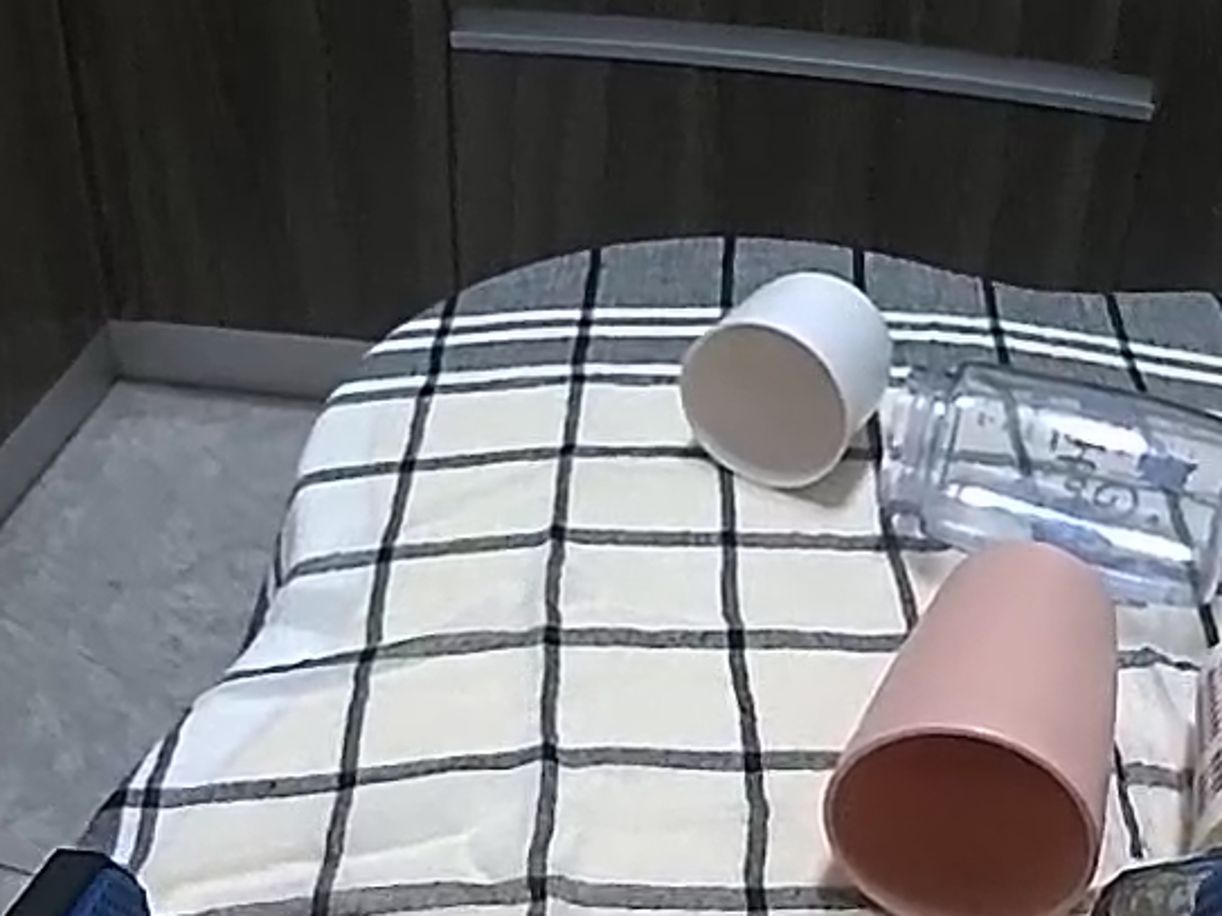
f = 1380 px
Tapping the pink cup at pixel (968, 791) on its left side as the camera sees it: will that move the pink cup at pixel (968, 791) away from the white cup at pixel (779, 385)?
a: yes
b: no
a: yes

For someone standing in front of the camera and facing it, is the pink cup at pixel (968, 791) to their left or right?
a: right
b: left
b: left

